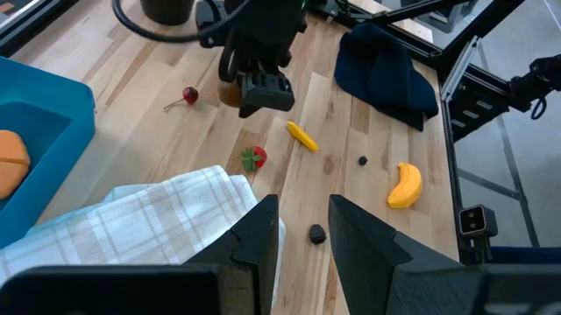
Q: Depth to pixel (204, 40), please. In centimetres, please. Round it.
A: Roughly 30 cm.
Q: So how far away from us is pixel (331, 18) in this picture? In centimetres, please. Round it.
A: Roughly 66 cm.
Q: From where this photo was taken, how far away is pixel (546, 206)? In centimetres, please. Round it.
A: Roughly 213 cm.
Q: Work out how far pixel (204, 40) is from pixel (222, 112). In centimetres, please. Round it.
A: Roughly 16 cm.
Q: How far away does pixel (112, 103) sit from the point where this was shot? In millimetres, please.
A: Roughly 393 mm.
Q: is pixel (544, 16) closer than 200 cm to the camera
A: No.
